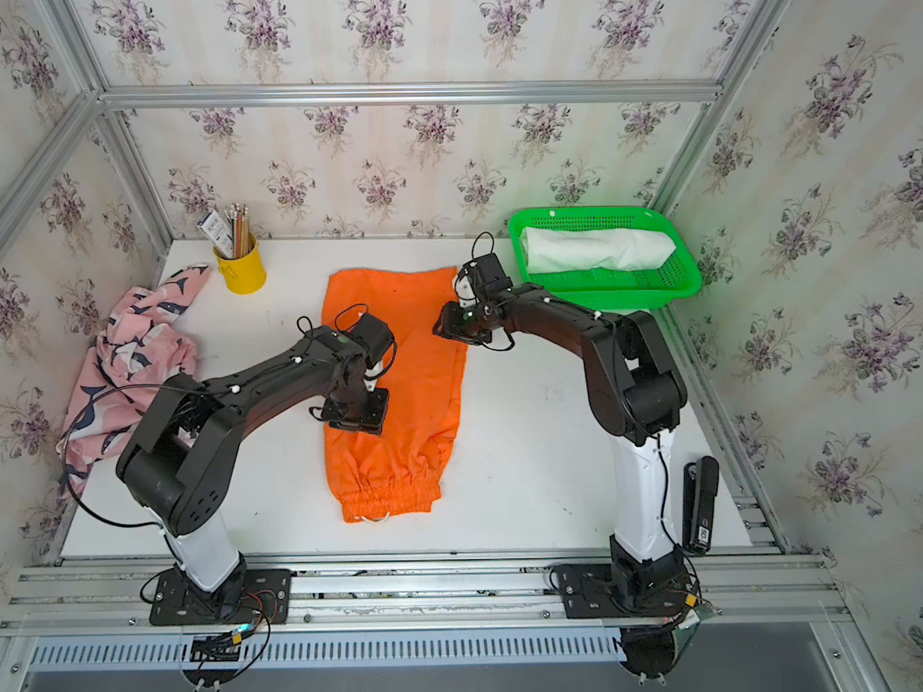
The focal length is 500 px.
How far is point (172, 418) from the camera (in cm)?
47.3
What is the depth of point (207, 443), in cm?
45.6
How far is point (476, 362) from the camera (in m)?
0.999
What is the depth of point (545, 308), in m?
0.706
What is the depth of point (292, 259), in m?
1.209
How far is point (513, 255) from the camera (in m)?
1.102
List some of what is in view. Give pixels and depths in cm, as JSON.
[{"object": "white shorts", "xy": [542, 250], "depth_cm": 112.7}, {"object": "yellow pencil cup", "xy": [245, 274], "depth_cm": 106.5}]
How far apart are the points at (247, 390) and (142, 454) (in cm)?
11.1
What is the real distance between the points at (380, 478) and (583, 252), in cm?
66.4
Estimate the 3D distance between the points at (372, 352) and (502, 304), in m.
0.215
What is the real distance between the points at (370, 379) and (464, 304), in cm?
26.3
